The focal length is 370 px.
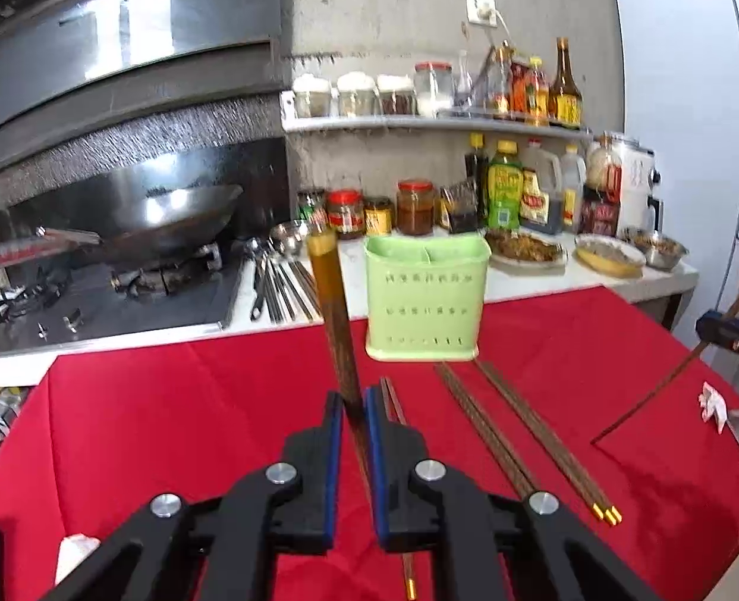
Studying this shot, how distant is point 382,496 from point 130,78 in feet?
3.085

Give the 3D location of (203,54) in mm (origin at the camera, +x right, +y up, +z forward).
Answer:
(-360, 555, 621)

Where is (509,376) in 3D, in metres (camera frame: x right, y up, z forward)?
(0.167, -0.089, 0.406)

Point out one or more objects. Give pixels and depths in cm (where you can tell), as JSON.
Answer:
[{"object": "green utensil holder", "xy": [426, 300], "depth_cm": 41.0}, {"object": "red cloth", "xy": [208, 419], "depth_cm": 34.9}, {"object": "single chopstick", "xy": [329, 300]}]

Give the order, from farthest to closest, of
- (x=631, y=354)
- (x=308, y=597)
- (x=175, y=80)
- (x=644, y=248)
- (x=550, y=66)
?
(x=550, y=66), (x=644, y=248), (x=175, y=80), (x=631, y=354), (x=308, y=597)

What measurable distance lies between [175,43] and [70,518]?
86.8 cm

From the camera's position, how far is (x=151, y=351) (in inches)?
17.98

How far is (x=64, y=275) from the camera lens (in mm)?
677

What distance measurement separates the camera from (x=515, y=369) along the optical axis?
1.371 ft

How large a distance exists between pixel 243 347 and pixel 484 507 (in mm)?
447

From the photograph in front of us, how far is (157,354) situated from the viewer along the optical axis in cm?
45.1

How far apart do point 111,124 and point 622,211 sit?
1.322 metres

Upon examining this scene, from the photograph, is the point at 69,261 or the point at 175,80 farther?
the point at 69,261

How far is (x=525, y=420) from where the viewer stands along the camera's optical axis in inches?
13.36

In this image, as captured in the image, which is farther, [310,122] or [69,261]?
[69,261]

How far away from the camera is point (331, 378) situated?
1.355ft

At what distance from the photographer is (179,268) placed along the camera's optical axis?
0.636 m

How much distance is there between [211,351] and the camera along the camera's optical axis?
459 millimetres
